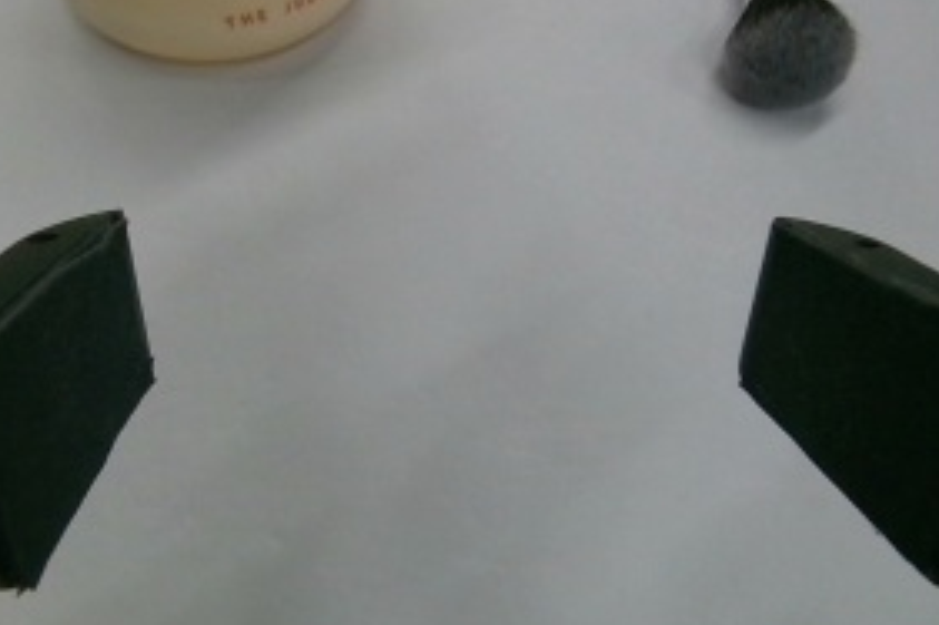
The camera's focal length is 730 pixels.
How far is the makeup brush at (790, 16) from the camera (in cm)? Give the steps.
Physical size ≈ 2.8 cm
Edge pixels: (748, 9), (850, 27)
Apparent size = √((850 − 748)² + (27 − 9)²) = 104 px
Distance = focal length × physical size / apparent size = 730 × 2.8 / 104 = 19.7 cm
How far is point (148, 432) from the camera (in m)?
0.165
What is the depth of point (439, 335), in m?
0.180
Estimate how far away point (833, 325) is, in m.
0.082
